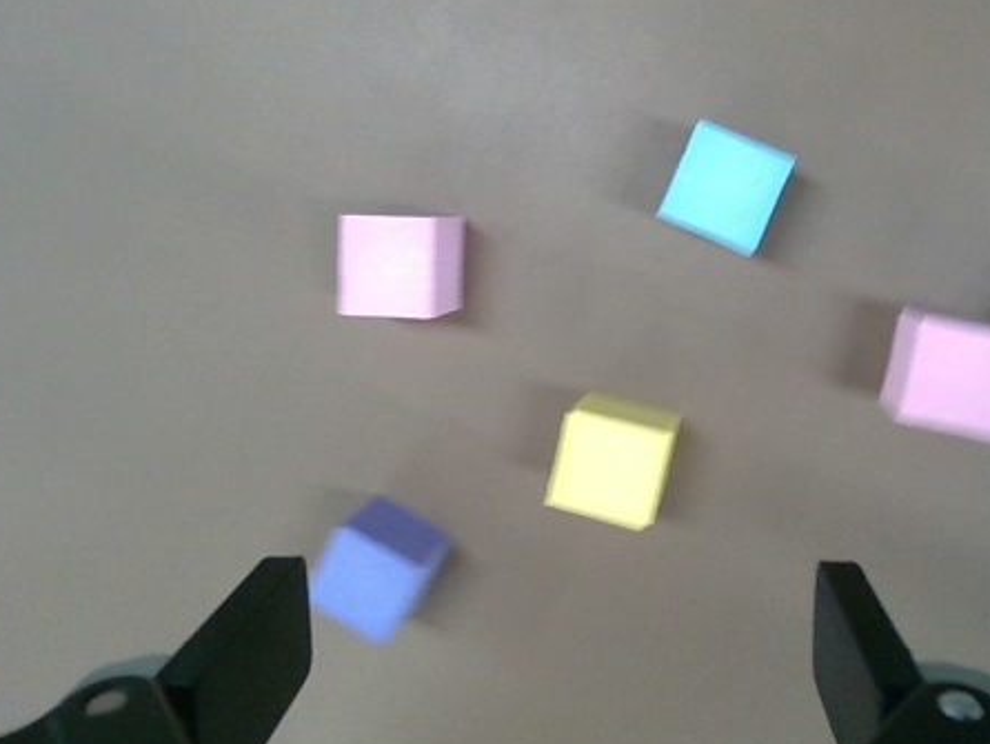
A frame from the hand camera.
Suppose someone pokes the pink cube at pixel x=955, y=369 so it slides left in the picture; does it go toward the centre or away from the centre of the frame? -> Toward the centre
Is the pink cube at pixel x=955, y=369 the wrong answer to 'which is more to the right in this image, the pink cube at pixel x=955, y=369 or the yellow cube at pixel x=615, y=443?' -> No
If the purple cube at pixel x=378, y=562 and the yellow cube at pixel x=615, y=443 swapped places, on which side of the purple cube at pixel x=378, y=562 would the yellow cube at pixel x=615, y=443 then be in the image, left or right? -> Left
